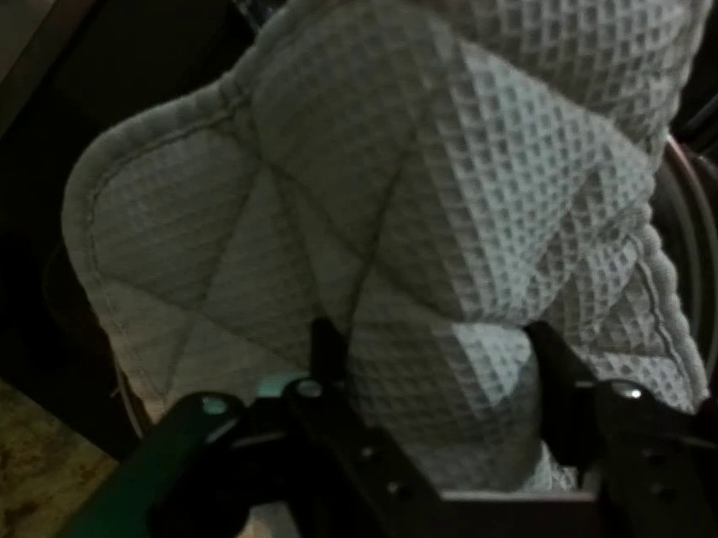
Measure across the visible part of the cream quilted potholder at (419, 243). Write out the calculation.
True size ~ 15.9 cm
Edges: (65, 243), (661, 243)
Size in the image = 661 - 65 = 596 px
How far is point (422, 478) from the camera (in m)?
0.09
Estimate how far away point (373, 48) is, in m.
0.12
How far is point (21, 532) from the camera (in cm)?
36.3
